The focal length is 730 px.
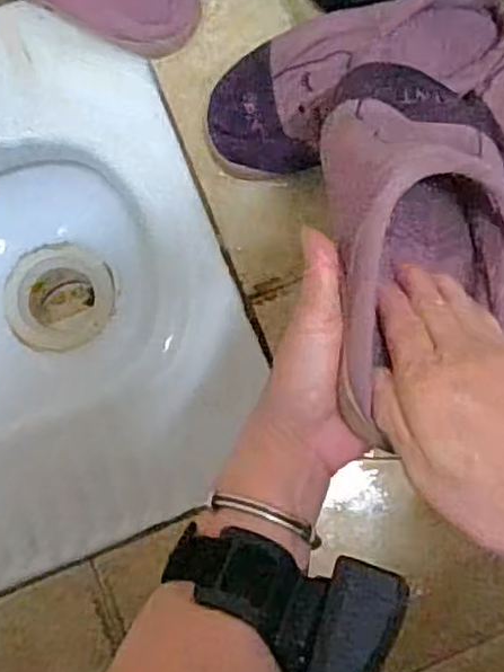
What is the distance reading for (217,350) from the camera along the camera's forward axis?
0.567 metres

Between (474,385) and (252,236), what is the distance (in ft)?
0.924

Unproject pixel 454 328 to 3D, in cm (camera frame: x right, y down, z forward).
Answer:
(9.8, -0.4, 34.9)

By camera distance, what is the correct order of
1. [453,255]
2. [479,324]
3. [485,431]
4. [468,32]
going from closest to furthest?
[485,431], [479,324], [453,255], [468,32]

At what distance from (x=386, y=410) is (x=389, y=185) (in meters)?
0.111

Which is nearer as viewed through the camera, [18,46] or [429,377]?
[429,377]

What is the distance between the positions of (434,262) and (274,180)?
187 mm

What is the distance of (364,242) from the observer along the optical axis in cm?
35.7

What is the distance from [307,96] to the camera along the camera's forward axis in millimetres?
538

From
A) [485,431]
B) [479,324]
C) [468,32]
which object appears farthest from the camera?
[468,32]

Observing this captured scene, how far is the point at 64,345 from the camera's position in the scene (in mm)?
688

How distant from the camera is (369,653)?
0.316m

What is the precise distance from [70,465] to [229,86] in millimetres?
315

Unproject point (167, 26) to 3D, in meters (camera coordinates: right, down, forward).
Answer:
(-0.063, -0.230, 0.528)

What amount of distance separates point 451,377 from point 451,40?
341mm

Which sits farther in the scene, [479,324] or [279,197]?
[279,197]

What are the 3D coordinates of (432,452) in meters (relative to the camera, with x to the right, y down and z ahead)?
(0.076, 0.049, 0.307)

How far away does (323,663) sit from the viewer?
315mm

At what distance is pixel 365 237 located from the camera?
0.356 m

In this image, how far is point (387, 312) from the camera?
0.359 meters

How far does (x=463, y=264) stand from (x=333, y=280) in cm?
8.6

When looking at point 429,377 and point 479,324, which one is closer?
point 429,377

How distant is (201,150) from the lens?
1.835ft
